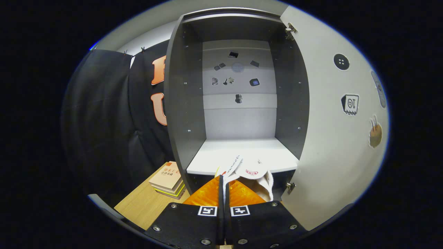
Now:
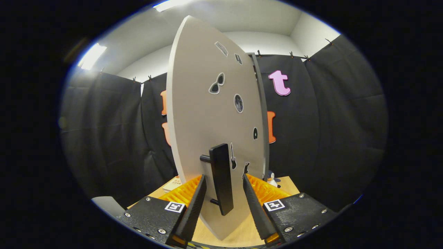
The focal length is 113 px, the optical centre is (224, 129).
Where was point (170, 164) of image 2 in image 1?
[160, 146]
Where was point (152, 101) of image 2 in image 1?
[142, 71]
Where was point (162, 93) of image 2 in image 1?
[154, 62]
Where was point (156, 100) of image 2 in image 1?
[147, 70]
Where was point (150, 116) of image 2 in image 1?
[137, 88]
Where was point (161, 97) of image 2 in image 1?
[152, 65]
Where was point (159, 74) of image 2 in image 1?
[153, 45]
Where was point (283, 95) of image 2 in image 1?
hidden
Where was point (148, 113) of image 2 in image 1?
[137, 85]
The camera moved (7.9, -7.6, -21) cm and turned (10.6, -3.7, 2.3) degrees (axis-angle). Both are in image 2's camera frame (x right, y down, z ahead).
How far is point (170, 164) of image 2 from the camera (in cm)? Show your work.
Same point in image 1: (160, 146)
Lens distortion: too large to triangulate
Depth by eye ≈ 109.0 cm
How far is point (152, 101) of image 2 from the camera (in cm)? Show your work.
Same point in image 1: (142, 71)
Lens distortion: too large to triangulate
Depth by eye ≈ 107.2 cm
